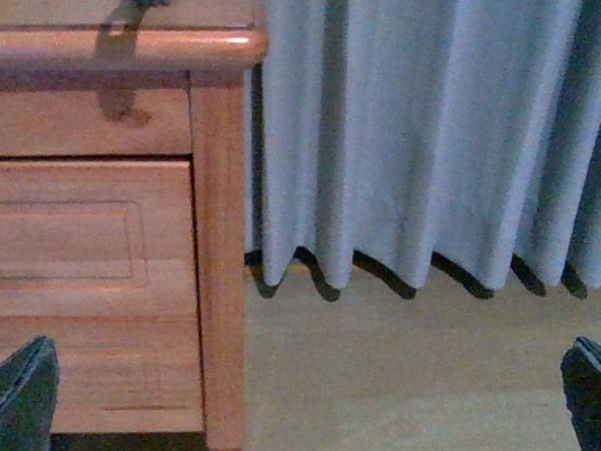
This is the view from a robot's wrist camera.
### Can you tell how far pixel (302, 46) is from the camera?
Approximately 77.8 centimetres.

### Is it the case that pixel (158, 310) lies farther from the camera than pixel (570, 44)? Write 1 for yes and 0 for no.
0

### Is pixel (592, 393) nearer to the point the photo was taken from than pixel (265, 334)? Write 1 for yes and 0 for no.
1

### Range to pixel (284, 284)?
It's 106.8 centimetres away.

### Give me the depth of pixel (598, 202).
The depth is 93.5 centimetres.

